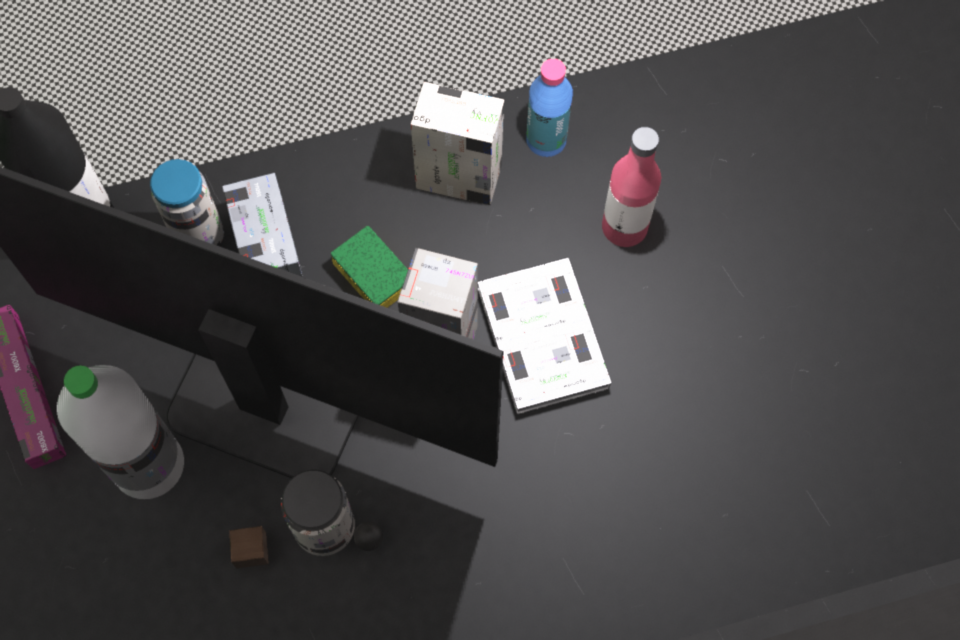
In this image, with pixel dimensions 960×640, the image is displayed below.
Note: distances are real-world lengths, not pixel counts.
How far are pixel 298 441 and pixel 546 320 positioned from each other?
1.118 ft

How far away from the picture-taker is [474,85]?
2897 millimetres

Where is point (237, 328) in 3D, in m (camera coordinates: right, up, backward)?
(-0.253, -0.009, -1.429)

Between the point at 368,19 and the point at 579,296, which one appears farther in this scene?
the point at 368,19

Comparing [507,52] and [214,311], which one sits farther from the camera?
[507,52]

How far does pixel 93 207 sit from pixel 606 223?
2.289 feet

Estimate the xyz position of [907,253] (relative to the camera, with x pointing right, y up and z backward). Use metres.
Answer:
(0.553, 0.086, -1.771)

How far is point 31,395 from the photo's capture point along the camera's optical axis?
1.66 m

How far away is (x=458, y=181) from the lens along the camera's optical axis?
1.75 metres

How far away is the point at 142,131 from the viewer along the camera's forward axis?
112.33 inches

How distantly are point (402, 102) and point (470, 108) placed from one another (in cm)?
125.4

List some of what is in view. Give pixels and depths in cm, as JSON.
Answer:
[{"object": "bottle", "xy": [120, 430], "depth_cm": 143.1}]

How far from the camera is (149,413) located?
1488 millimetres

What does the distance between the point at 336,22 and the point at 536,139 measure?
129.3 cm

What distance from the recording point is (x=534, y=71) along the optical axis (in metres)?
2.91

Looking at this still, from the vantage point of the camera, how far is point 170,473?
1.62m

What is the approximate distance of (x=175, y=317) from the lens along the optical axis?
1.52 m

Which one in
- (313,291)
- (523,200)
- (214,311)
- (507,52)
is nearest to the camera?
(313,291)
